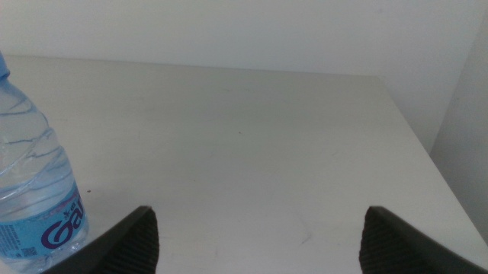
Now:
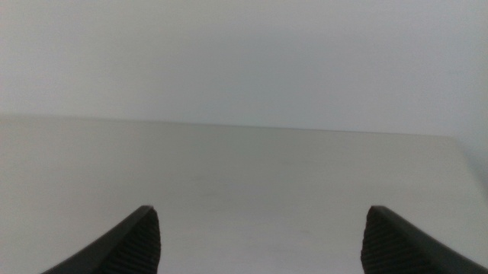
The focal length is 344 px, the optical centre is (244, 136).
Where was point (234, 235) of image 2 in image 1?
[166, 131]
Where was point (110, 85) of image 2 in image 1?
[40, 19]
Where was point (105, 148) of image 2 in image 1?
[34, 74]
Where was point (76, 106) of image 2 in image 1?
[4, 44]
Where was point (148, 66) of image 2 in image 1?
out of view
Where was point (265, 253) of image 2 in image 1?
[196, 142]
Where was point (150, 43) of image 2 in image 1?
out of view
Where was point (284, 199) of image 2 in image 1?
[216, 108]
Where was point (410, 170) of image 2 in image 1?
[330, 90]
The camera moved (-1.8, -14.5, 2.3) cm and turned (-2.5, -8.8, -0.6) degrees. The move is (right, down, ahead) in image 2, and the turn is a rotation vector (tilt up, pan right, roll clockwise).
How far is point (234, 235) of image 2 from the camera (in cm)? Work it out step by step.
Match in image 1: (166, 131)
Lens distortion: small
Without the rotation = (166, 131) rotated by (2.5, 8.8, 0.6) degrees = (220, 116)
Shift in y = 116 - 235 = -119 px
Pixels from centre = 116 - 136 = -20 px
Depth = (focal length × move down - pixels from centre × move ahead) / shift = (344 × (-14.5) - (-20) × 2.3) / (-119) = (-4988 - (-46)) / (-119) = -4942 / (-119) = 41.5 cm
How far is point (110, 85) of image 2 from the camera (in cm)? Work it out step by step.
Match in image 1: (40, 19)
Lens distortion: small
Without the rotation = (40, 19) rotated by (2.5, 8.8, 0.6) degrees = (105, 10)
Shift in y = 10 - 85 = -75 px
Pixels from centre = 10 - 136 = -126 px
Depth = (focal length × move down - pixels from centre × move ahead) / shift = (344 × (-14.5) - (-126) × 2.3) / (-75) = (-4988 - (-289.8)) / (-75) = -4698.2 / (-75) = 62.6 cm
